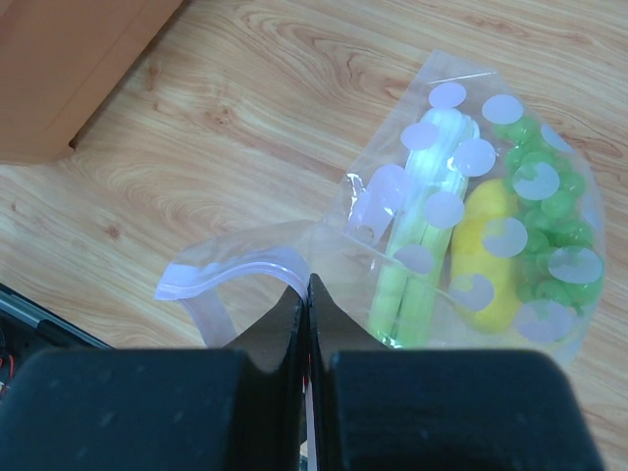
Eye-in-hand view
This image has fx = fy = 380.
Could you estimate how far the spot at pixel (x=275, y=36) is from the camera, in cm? 36.7 cm
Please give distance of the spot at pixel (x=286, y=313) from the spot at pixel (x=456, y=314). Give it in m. 0.229 m
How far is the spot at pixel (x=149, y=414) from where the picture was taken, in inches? 1.2 in
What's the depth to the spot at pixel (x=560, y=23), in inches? 12.6 in
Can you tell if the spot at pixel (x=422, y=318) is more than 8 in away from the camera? Yep
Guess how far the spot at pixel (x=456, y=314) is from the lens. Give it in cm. 29.3 cm
